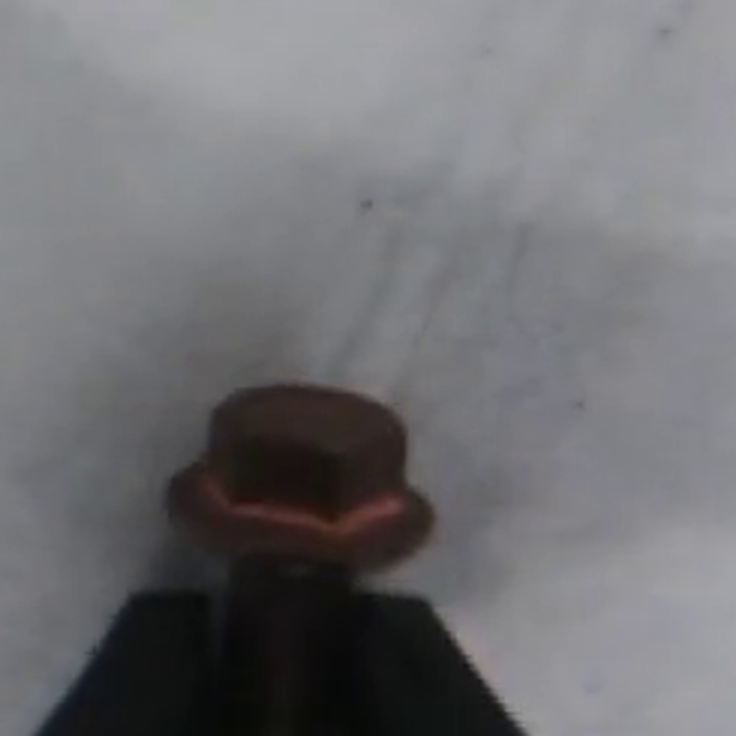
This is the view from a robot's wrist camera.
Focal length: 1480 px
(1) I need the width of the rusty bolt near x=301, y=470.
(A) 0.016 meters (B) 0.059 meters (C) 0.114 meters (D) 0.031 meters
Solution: (A)
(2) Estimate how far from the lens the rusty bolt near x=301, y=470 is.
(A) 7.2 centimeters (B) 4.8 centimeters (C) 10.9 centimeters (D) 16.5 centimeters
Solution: (C)
